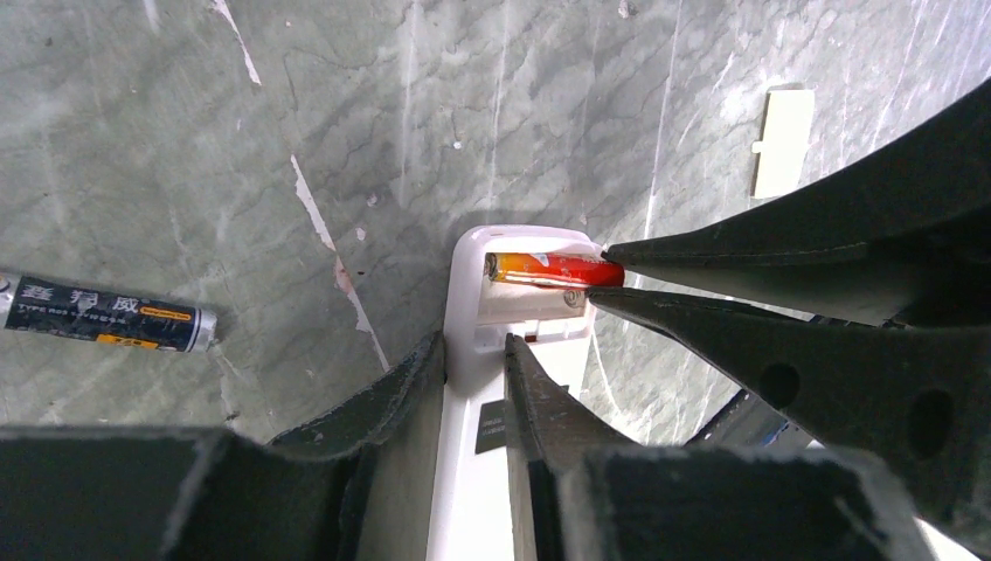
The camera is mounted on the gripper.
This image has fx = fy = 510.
does the gripper's pointing line pass within 0.04 m of the reddish-orange battery

yes

Which way should the end effector shift to line up with the dark label at pixel (88, 314), left or right?

left

Measured only along the gripper's pointing direction, how far away from the fingertips is the reddish-orange battery?

0.017 m

